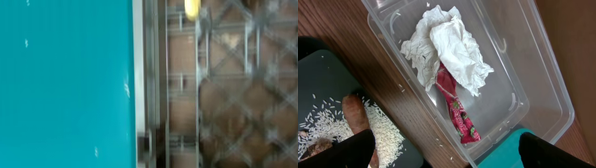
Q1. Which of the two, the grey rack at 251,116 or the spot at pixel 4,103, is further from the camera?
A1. The spot at pixel 4,103.

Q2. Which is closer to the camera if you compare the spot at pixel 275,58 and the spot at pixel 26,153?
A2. The spot at pixel 275,58.

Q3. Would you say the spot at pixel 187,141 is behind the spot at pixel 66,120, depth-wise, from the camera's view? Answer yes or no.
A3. No.

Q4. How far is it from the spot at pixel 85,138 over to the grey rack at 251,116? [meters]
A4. 0.216 m.

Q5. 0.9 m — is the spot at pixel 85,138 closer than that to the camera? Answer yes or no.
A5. Yes.

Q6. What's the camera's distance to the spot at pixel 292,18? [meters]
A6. 0.291 m.

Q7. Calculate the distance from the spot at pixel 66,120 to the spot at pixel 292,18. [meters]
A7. 0.304 m.

